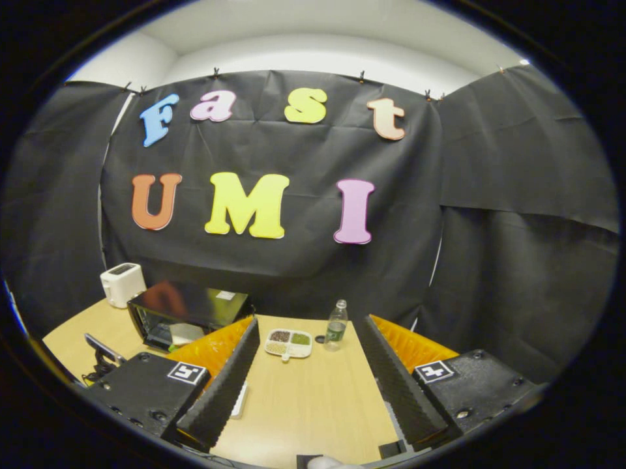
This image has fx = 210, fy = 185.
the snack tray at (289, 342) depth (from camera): 24 inches
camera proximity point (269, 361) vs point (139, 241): point (269, 361)
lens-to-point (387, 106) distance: 32 inches
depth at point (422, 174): 34 inches
